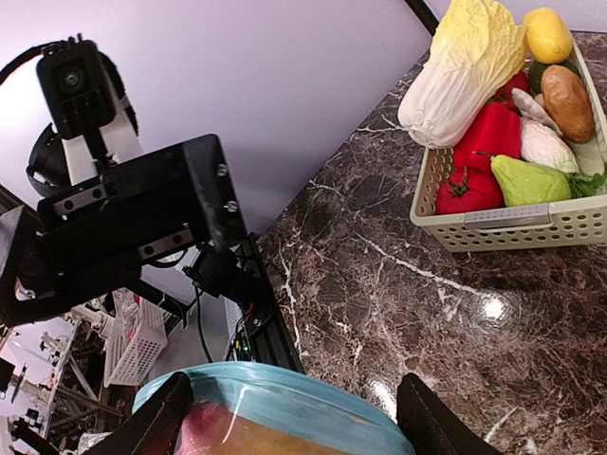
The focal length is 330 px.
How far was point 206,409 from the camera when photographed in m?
0.077

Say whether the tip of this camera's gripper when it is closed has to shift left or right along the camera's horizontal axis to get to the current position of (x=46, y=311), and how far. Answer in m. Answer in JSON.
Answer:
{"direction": "left", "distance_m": 0.124}

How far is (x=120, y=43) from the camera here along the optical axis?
0.532m

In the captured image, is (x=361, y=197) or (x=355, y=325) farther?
(x=361, y=197)

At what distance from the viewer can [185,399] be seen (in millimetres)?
87

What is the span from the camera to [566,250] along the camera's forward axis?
0.786 feet

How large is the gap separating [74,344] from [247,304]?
12.103ft

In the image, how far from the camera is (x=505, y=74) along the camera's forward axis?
0.942 ft

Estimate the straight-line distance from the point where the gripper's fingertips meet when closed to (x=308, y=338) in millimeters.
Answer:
371

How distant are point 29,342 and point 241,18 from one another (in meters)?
4.129

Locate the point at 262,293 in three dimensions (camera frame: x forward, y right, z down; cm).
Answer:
(59.7, -6.1, 12.2)

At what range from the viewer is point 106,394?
2949mm

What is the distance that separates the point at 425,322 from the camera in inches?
12.92

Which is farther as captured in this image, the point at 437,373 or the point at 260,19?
the point at 260,19

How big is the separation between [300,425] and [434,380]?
0.912 ft

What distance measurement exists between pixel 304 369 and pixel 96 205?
35.1cm

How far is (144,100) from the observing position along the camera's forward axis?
601 millimetres

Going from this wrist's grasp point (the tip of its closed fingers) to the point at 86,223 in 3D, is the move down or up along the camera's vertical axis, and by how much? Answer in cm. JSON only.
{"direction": "up", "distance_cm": 5.5}

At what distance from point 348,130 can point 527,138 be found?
0.511m

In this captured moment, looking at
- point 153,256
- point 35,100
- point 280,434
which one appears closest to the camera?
point 280,434

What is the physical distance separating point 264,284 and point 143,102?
45.4 cm

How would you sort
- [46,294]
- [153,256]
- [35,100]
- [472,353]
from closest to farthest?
1. [46,294]
2. [153,256]
3. [472,353]
4. [35,100]

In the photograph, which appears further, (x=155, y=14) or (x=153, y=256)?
(x=155, y=14)

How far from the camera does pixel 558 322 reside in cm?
21.5

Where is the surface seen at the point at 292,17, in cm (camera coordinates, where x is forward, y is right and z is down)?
(61.6, -0.5, -46.5)

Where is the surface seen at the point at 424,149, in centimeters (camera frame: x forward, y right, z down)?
(49.3, 21.2, -12.9)

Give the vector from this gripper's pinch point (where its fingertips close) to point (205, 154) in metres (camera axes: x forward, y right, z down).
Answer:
(0.064, -0.046, -0.089)
